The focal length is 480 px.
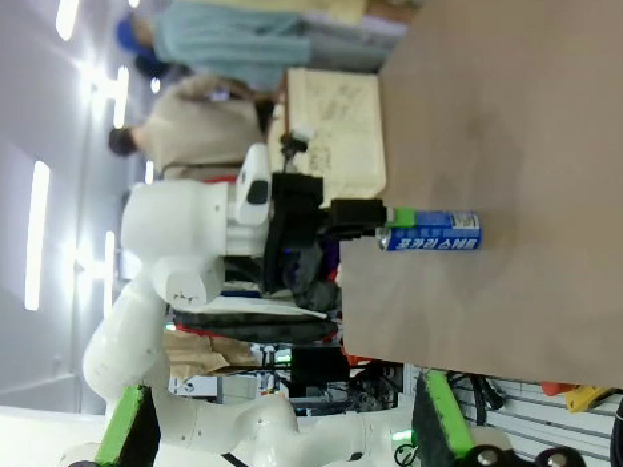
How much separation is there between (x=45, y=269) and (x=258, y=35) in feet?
6.551

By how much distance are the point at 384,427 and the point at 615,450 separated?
0.561 meters

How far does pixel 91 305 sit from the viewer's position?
340.7cm

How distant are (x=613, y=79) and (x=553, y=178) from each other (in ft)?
0.418

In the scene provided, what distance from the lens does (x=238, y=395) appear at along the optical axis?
109.79 inches

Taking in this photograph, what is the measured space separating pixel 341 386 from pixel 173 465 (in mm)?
1281

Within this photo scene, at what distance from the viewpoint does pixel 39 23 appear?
2.680 meters

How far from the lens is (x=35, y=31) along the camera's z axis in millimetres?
2629

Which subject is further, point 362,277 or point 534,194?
point 362,277

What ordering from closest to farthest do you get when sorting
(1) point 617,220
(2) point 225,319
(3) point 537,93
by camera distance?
(1) point 617,220 → (3) point 537,93 → (2) point 225,319

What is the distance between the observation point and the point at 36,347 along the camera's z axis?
2.459 m

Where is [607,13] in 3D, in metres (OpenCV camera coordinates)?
(0.272, -0.197, 0.352)

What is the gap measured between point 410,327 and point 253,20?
143.5cm

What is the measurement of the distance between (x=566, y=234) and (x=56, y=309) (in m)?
3.087

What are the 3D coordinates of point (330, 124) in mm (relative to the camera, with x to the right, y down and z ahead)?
(39, -213, 933)

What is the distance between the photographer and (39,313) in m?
2.560

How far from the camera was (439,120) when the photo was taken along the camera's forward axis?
71.9 cm

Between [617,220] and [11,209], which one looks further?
[11,209]

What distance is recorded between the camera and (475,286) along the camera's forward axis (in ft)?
2.000

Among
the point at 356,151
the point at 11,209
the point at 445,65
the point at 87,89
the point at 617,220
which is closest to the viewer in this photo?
the point at 617,220

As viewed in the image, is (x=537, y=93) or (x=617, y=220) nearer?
(x=617, y=220)

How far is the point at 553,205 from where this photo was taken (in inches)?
18.00

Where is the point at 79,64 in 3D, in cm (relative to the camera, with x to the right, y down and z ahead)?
(-183.9, -136.8, 341.1)
